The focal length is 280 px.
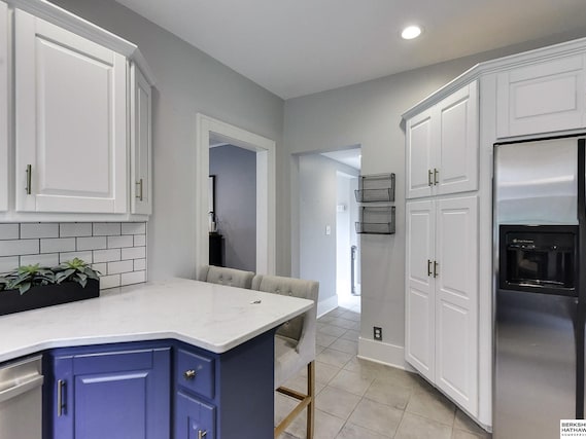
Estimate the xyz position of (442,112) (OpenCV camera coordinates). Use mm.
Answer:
(1093, -782, 2018)

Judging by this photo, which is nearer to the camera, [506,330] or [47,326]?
[47,326]

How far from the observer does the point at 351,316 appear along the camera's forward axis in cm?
400

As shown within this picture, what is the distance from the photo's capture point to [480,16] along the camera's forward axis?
1.82 metres

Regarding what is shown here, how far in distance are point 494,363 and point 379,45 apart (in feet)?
7.62

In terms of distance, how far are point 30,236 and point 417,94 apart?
2.88m

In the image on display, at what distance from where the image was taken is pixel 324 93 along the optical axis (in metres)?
2.97

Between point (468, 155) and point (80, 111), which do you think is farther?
point (468, 155)

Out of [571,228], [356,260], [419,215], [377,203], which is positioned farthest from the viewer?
[356,260]

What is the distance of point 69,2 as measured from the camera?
1.60 m

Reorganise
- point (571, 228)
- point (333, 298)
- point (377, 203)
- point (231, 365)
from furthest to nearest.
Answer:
point (333, 298) > point (377, 203) > point (571, 228) > point (231, 365)

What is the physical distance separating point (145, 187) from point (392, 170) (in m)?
2.02

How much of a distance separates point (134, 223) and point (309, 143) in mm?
1900

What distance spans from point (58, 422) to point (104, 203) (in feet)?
3.01

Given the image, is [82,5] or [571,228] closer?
[571,228]

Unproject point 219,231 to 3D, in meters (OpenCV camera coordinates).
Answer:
(-1.03, 0.18, 4.10)

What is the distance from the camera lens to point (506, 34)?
1.99 meters

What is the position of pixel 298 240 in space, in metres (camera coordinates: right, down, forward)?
(0.07, 0.24, 3.33)

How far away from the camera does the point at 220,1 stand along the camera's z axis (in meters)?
1.77

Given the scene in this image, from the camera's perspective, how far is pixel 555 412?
144 cm

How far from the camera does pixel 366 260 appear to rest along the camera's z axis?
9.04ft

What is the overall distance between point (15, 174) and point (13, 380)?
2.59ft

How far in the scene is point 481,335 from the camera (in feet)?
5.56
